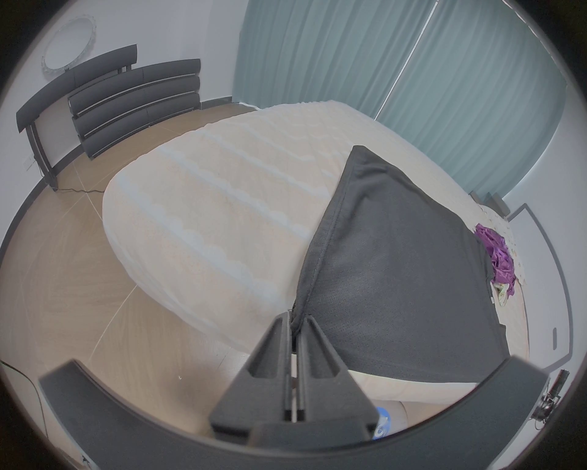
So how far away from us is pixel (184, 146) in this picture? 19.4 cm
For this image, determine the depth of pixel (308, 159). 26.8 cm
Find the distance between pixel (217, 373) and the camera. 35.0 cm
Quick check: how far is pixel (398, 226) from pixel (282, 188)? 18.2 cm
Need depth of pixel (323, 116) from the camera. 48.9 cm
